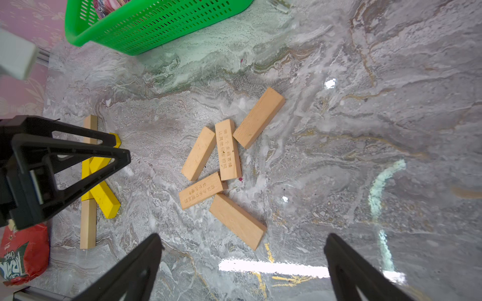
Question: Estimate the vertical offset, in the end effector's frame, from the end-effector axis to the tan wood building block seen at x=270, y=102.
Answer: up by 4.1 centimeters

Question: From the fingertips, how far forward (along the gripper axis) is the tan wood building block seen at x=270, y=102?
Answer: 14.5 centimeters

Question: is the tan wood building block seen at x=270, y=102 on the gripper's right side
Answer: yep

